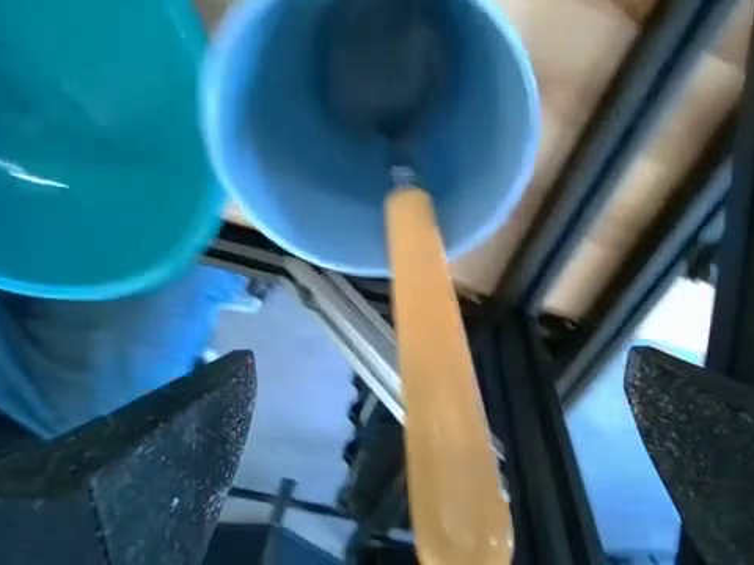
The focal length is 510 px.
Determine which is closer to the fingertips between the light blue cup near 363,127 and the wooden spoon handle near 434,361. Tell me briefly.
My pick is the wooden spoon handle.
